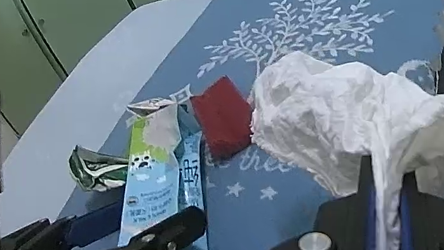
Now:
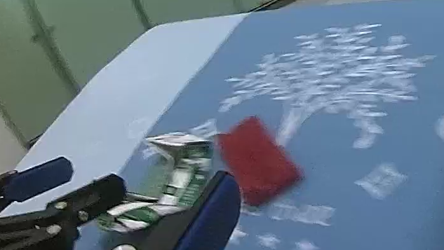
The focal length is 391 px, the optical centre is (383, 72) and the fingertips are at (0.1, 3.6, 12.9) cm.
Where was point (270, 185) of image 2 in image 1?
[237, 139]
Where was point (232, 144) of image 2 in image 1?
[205, 104]
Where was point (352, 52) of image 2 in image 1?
[319, 13]
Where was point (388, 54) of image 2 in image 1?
[352, 12]
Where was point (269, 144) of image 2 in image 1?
[238, 101]
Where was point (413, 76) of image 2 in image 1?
[372, 30]
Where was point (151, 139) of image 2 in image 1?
[132, 106]
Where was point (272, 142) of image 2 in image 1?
[241, 99]
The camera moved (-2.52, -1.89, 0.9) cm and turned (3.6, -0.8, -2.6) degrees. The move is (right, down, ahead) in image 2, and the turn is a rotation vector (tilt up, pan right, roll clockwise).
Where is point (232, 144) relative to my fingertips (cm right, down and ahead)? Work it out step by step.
In image 1: (205, 104)
Lens distortion: too large to triangulate
Depth by eye ~ 29.1 cm
Right of the camera ~ -12.0 cm
Down from the camera ~ 5.7 cm
Offset = (right, down, depth) - fingertips = (-12.0, 5.7, 29.1) - (0.1, 3.6, 12.9) = (-12.1, 2.1, 16.2) cm
Between the fingers? no
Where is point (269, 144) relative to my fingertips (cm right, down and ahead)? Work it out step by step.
In image 1: (238, 101)
Lens distortion: too large to triangulate
Depth by eye ~ 28.3 cm
Right of the camera ~ -8.7 cm
Down from the camera ~ 5.4 cm
Offset = (right, down, depth) - fingertips = (-8.7, 5.4, 28.3) - (0.1, 3.6, 12.9) = (-8.8, 1.8, 15.4) cm
Between the fingers? no
